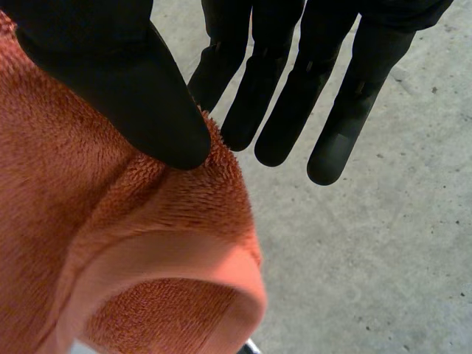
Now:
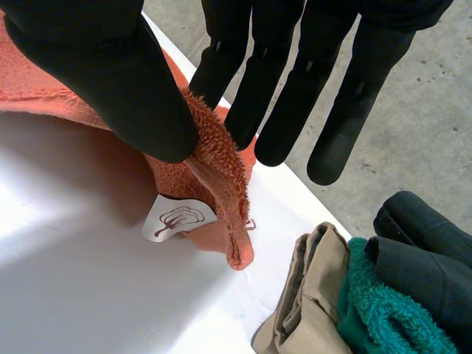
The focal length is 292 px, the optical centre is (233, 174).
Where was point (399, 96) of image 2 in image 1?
[279, 210]
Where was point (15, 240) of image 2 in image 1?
out of view
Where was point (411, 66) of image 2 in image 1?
[287, 187]
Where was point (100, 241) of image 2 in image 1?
out of view
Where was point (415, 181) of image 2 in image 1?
[294, 280]
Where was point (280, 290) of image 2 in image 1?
out of view
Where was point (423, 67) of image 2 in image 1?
[296, 190]
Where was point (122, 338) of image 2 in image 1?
out of view
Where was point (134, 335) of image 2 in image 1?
out of view
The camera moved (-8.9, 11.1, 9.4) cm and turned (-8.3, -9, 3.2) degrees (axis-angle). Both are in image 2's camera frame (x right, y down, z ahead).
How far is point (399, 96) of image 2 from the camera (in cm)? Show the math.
In image 1: (279, 210)
Lens distortion: small
Without the rotation = (279, 210) rotated by (8.3, 9, -3.2) degrees = (328, 164)
Shift in x = 328 − 399 = -71 px
Pixels from centre = 328 − 233 = 95 px
Depth = (focal length × move right − pixels from centre × move ahead) / shift = (292 × (-8.9) − 95 × 9.4) / (-71) = (-2598.8 − 893) / (-71) = -3491.8 / (-71) = 49.2 cm
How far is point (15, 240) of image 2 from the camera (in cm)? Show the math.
In image 1: out of view, so can't triangulate
Depth by eye ≈ 13.3 cm
